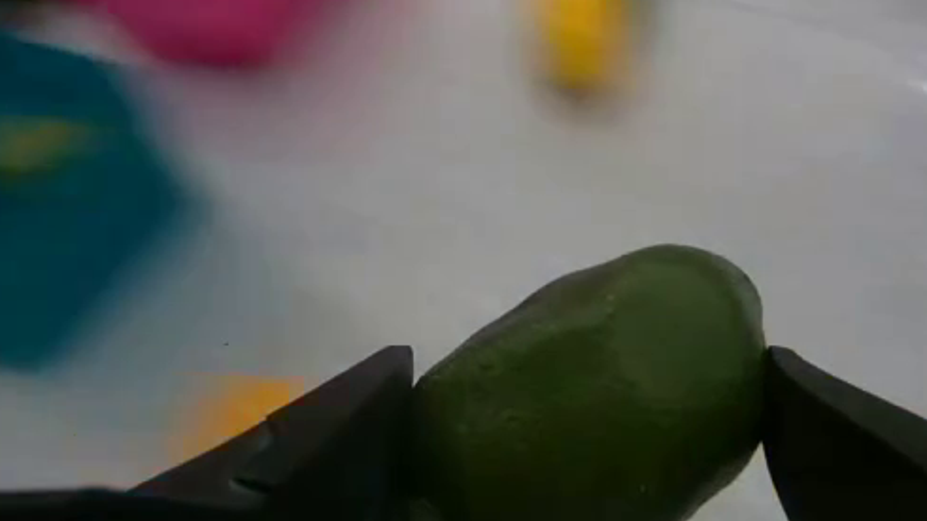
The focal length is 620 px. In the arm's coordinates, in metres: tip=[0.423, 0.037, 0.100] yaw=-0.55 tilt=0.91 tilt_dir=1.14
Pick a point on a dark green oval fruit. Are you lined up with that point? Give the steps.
Dark green oval fruit: pixel (588, 410)
Going straight down, the gripper lands at: (593, 369)
Offset right in the picture ≈ 0.000 m
Offset up in the picture ≈ -0.014 m
Picture right, in the arm's axes = (cos(yaw), sin(yaw)) = (cos(-0.55), sin(-0.55)) = (0.853, -0.523)
Picture up, in the arm's axes = (-sin(yaw), cos(yaw)) = (0.523, 0.853)
Move = offset right × picture right + offset up × picture up = 0.000 × (0.853, -0.523) + (-0.014) × (0.523, 0.853) = (-0.007, -0.012) m
New position = tip + move = (0.423, 0.037) + (-0.007, -0.012) = (0.416, 0.025) m
Distance to move = √((-0.007)² + (-0.012)²) = 0.014 m
Lined up (within 0.02 m)? 0.014 < 0.02, so yes
